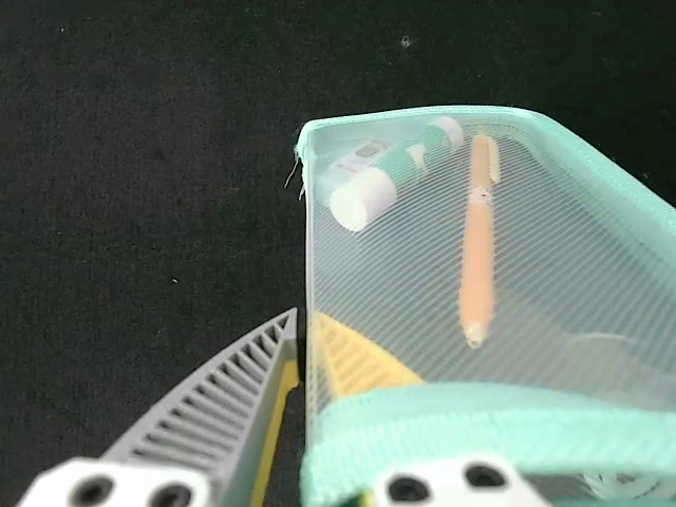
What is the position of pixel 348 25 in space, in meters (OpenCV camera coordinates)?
(0.011, -0.115, 0.249)

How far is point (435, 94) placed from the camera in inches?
9.56

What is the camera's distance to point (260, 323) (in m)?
0.238

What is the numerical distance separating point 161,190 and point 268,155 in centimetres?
5.9

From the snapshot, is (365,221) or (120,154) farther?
(120,154)

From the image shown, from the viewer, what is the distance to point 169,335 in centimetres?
24.3

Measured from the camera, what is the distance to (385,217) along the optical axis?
195mm

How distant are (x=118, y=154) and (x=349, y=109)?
0.123 m

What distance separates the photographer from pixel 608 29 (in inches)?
9.39

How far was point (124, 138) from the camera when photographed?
253mm

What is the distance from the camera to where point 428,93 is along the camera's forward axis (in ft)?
0.797

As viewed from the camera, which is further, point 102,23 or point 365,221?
point 102,23

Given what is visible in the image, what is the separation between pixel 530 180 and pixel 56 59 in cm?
24.8

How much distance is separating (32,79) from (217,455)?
0.262 meters

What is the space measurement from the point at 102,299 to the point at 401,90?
18.6 cm

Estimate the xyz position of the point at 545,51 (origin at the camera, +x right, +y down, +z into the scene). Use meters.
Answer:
(0.109, -0.098, 0.240)

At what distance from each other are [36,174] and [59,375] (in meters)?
0.106

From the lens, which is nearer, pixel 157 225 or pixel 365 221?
pixel 365 221

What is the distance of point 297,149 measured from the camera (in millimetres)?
243

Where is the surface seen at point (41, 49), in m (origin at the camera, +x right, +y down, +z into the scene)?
(-0.154, -0.108, 0.261)

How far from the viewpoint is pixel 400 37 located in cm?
24.6
